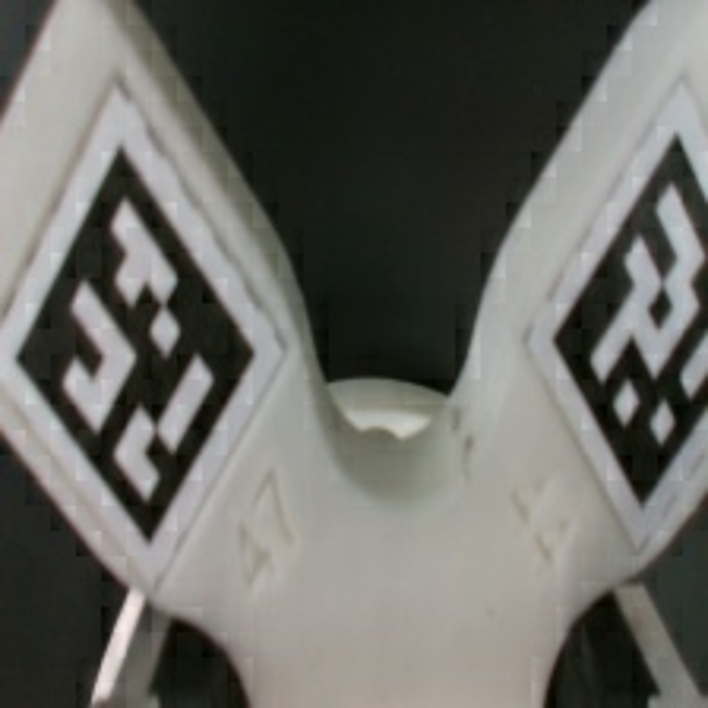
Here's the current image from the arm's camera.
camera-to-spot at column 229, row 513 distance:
6.4 cm.
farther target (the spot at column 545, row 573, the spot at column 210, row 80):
The spot at column 210, row 80.
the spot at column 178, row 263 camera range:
5.7 cm.
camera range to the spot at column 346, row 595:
6.9 cm.
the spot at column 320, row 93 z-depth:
15.3 cm.
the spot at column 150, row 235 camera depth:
5.6 cm.
